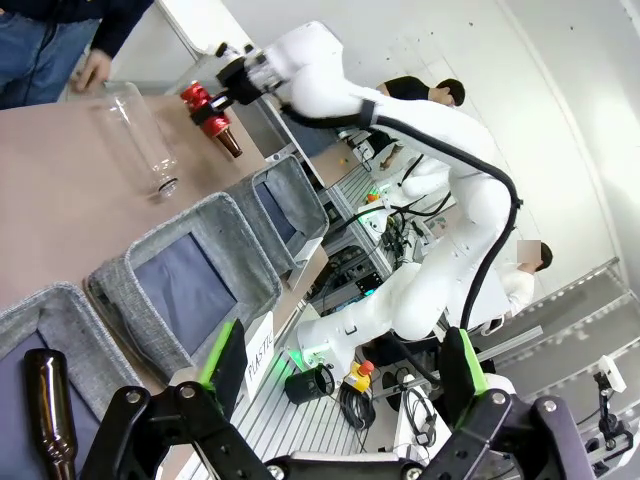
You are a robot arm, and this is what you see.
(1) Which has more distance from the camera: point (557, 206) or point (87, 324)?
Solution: point (557, 206)
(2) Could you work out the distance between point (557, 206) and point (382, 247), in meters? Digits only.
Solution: 1.53
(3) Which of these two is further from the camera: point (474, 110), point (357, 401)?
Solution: point (474, 110)
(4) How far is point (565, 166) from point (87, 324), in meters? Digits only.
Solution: 2.87
